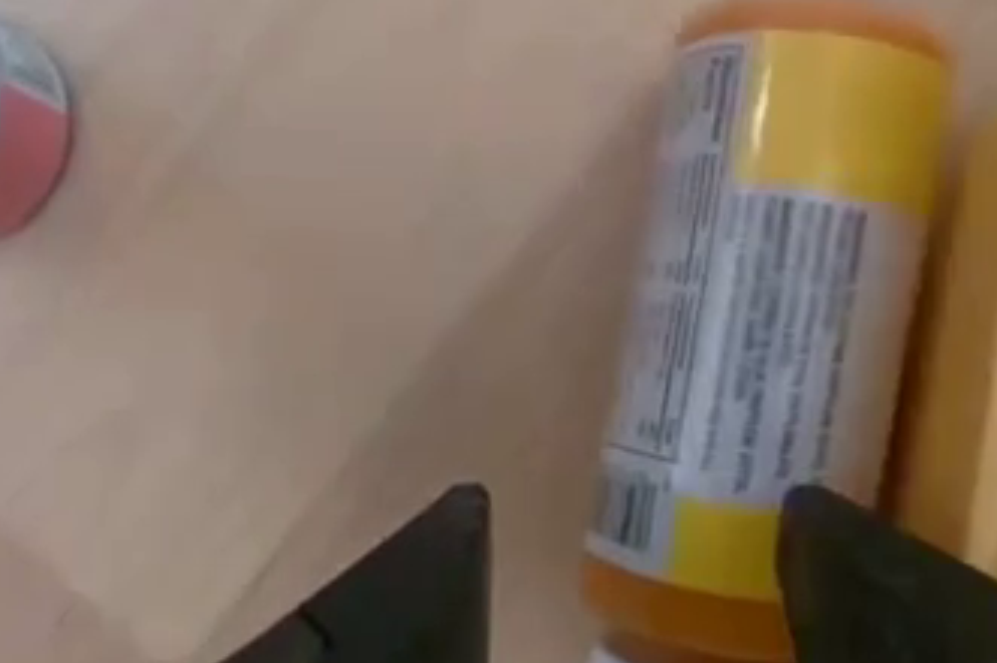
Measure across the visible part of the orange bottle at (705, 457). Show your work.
Actual size ≈ 3.3 cm
Edge pixels: (606, 440), (876, 488)
Apparent size = √((876 − 606)² + (488 − 440)²) = 274 px
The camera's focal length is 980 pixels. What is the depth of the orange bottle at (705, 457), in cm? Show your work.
Distance = focal length × actual size ÷ apparent size = 980 × 3.3 ÷ 274 = 11.8 cm
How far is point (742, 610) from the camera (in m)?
0.11
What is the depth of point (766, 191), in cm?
11.4
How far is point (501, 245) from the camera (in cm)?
14.7
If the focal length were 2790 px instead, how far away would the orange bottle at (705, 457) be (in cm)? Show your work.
Distance = focal length × actual size ÷ apparent size = 2790 × 3.3 ÷ 274 = 33.6 cm
